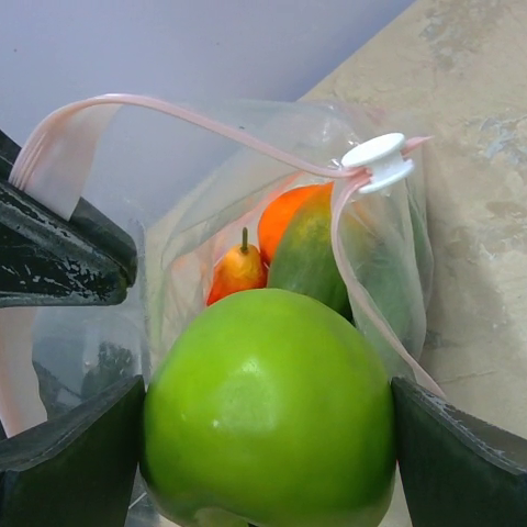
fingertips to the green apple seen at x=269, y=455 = 4.4 centimeters
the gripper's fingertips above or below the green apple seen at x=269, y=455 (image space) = above
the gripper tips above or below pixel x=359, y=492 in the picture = above
